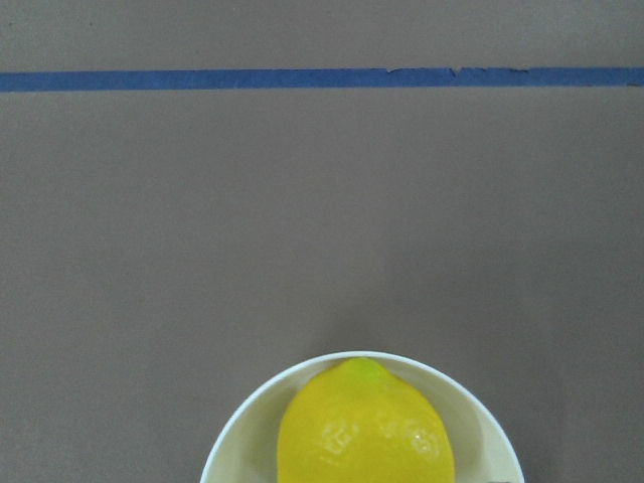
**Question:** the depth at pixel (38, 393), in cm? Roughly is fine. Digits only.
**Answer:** 22

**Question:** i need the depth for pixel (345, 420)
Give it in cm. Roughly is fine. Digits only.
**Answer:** 16

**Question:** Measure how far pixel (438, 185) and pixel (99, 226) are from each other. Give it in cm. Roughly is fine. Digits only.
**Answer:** 16

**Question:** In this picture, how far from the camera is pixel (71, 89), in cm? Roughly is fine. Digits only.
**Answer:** 23

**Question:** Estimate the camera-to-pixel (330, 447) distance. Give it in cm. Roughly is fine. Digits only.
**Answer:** 16

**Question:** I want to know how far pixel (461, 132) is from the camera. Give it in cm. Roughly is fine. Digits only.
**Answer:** 23

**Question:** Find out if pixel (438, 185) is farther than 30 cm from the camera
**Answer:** no

